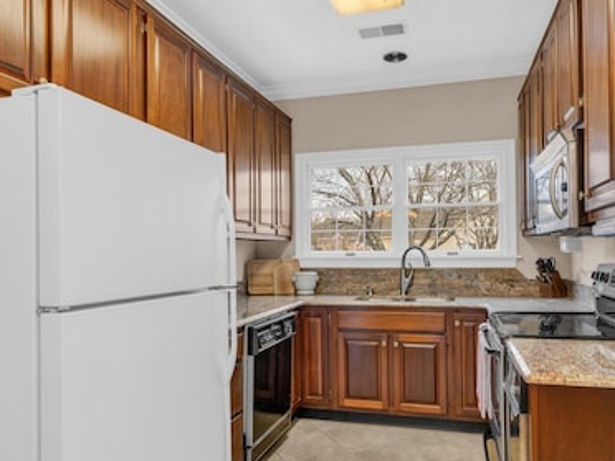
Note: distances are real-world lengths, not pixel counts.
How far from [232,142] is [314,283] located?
1.34 meters

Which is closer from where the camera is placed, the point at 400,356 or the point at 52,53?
the point at 52,53

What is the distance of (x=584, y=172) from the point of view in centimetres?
194

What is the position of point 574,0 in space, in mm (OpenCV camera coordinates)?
(1137, -972, 1990)

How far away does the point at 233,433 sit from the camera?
245 cm

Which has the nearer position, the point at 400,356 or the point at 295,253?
the point at 400,356

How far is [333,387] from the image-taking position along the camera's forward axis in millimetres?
3357

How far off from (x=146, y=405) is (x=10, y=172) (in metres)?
0.75

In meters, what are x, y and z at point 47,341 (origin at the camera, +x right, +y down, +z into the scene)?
(-0.63, 0.27, 1.20)

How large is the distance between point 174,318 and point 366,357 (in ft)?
6.60

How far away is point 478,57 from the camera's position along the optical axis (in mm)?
3554

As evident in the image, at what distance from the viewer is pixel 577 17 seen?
6.48 feet

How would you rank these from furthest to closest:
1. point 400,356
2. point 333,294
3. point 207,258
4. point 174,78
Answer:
point 333,294 > point 400,356 > point 174,78 > point 207,258

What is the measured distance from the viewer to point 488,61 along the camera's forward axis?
3637 mm

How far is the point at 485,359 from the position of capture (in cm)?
242

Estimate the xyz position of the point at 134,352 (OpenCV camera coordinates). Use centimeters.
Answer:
(-50, 36, 141)

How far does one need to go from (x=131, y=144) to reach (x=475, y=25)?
2512 mm

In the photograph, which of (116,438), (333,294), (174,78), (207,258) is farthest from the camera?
(333,294)

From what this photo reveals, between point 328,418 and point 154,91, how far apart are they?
2.46 metres

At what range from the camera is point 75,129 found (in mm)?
1258

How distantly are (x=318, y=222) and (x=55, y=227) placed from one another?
10.2 ft

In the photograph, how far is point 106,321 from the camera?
51.9 inches
